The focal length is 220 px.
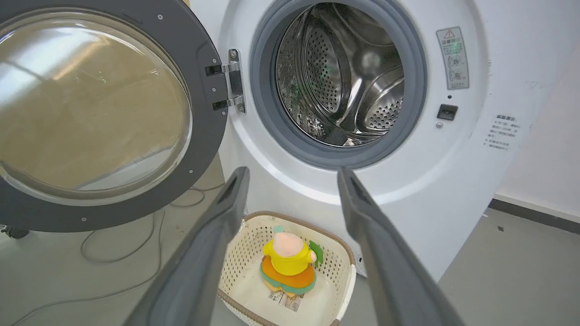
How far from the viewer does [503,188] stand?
0.742 metres

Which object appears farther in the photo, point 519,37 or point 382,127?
point 382,127

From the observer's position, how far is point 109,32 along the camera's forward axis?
312 millimetres

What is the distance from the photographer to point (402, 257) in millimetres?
68

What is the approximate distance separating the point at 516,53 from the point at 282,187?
473 mm

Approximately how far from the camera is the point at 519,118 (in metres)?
0.267

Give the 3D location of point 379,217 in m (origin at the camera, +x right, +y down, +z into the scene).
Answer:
(0.032, 0.020, 0.080)

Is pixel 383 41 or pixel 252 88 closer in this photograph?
pixel 252 88

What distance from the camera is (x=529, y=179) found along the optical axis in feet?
2.267

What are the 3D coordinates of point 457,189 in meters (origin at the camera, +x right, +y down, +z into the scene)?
(0.269, 0.044, 0.350)

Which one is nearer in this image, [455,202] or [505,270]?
[455,202]

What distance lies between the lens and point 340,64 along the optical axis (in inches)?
28.88

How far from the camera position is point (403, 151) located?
387mm

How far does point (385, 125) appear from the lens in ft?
2.434

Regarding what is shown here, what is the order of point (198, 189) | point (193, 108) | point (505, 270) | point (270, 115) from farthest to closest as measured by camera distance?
point (198, 189), point (505, 270), point (270, 115), point (193, 108)

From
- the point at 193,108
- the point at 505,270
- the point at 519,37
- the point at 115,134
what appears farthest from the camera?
the point at 505,270

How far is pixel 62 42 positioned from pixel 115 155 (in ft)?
0.578

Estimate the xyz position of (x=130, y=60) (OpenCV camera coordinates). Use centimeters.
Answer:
(-25.0, -16.0, 34.0)

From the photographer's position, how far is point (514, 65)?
24.9 cm

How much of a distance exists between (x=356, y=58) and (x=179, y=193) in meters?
0.645

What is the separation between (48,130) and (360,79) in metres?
0.751

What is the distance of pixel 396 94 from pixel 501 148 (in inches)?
17.46

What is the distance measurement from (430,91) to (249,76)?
0.345 meters
